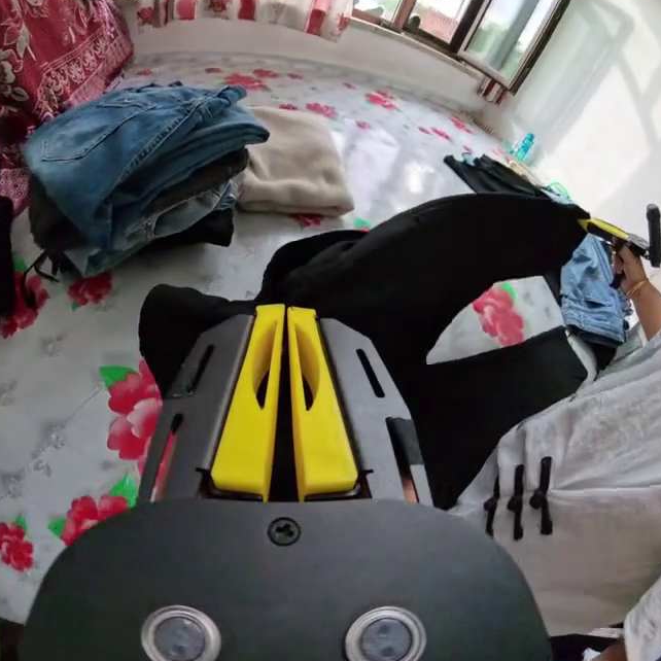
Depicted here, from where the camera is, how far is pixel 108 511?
251mm

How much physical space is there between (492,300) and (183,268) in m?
0.722

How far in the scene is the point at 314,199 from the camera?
56.9cm

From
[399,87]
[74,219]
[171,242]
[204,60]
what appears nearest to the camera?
[74,219]

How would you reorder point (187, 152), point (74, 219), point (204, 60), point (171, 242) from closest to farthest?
point (74, 219) → point (187, 152) → point (171, 242) → point (204, 60)

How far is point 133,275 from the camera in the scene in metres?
0.403

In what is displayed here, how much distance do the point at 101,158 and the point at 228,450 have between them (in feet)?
1.187

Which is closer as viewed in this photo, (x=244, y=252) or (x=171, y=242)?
(x=171, y=242)

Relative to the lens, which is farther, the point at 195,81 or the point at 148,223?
the point at 195,81

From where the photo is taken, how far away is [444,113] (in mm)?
1586

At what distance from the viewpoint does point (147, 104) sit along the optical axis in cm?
26.1

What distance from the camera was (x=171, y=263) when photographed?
0.440 metres

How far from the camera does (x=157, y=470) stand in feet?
0.193

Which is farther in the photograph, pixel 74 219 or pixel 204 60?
pixel 204 60

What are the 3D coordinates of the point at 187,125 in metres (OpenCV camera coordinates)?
(-0.175, -0.261, 0.278)

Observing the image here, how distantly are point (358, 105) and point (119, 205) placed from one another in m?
1.273

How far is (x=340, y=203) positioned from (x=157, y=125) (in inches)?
16.47

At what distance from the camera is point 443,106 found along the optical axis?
1.710m

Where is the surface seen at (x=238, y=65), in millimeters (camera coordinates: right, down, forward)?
(-408, -1291, 986)

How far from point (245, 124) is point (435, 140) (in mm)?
1222

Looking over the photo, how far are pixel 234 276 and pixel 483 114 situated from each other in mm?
2709

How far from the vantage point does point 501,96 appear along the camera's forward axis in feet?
5.405

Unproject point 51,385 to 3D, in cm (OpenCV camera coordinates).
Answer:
(-39.0, 9.0, 28.4)
